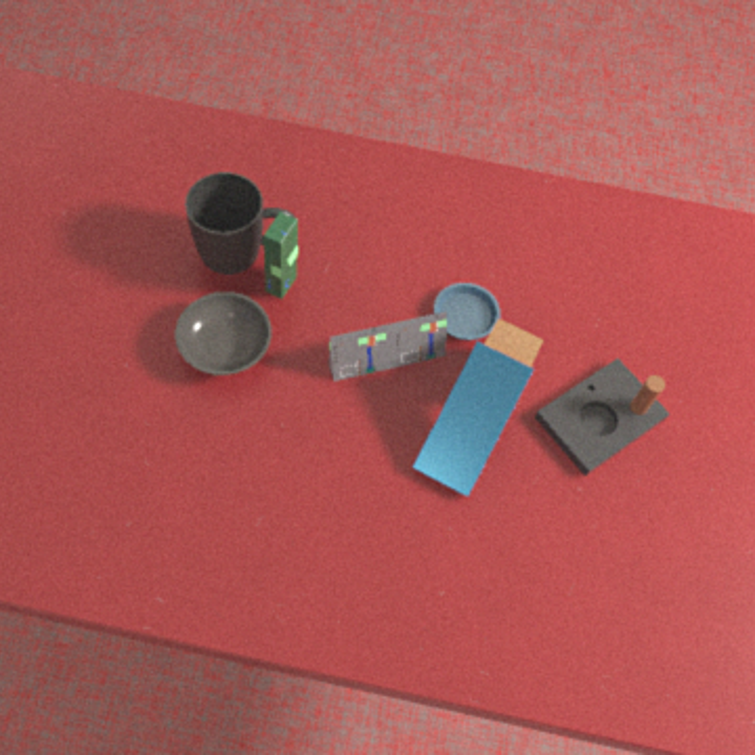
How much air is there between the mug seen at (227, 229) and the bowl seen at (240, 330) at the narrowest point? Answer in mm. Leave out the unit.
32

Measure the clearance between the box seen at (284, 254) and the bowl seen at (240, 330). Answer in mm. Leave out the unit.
26

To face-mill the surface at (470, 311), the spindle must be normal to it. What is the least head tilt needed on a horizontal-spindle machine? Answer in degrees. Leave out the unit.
90

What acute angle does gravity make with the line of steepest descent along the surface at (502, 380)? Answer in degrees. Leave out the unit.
60

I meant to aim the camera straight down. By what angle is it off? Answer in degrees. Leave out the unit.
28

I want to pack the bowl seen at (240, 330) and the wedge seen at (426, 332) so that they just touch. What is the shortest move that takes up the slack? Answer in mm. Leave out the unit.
54

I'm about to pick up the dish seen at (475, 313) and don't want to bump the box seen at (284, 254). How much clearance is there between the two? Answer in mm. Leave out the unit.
136

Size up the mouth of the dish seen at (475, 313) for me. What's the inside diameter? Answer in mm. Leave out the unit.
57

